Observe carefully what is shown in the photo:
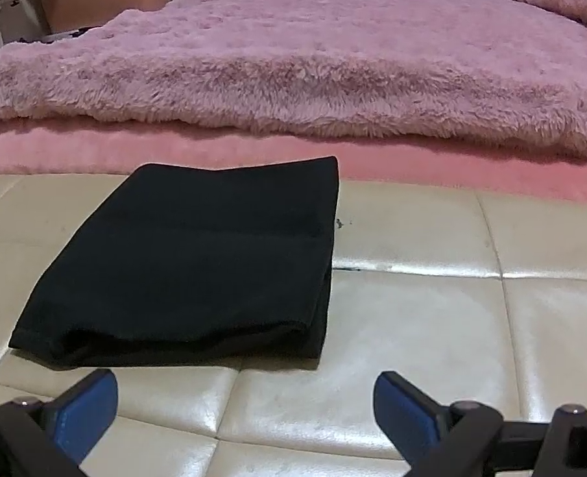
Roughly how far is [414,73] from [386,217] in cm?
21.1

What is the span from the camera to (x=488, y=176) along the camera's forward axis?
0.544 meters

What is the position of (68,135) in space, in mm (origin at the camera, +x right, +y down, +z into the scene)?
(-320, -151, 638)

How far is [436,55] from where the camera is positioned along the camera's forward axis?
0.591m

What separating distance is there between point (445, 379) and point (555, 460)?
0.267 meters

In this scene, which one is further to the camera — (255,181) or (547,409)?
(255,181)

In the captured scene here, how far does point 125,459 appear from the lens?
27.4 cm

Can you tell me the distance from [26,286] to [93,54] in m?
0.393

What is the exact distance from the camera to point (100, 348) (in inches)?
12.94

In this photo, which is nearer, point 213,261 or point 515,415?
point 515,415

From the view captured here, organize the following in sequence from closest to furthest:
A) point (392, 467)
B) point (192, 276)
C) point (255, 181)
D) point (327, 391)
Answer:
1. point (392, 467)
2. point (327, 391)
3. point (192, 276)
4. point (255, 181)

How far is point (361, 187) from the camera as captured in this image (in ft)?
1.724

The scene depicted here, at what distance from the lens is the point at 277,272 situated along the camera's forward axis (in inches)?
14.35

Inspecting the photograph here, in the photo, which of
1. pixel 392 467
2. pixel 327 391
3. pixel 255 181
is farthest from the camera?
pixel 255 181

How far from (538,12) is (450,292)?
4.341ft

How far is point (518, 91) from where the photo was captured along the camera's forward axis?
1.807 feet

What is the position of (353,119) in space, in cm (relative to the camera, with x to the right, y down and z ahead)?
(7.4, -14.5, 58.0)

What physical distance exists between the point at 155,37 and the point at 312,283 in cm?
72.8

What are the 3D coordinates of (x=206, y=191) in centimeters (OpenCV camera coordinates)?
(-8.5, -4.7, 47.2)

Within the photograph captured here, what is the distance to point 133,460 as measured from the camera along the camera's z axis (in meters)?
0.274

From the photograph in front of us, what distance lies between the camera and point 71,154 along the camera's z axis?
0.622 m

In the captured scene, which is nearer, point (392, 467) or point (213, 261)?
point (392, 467)

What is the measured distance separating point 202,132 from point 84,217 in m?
0.196
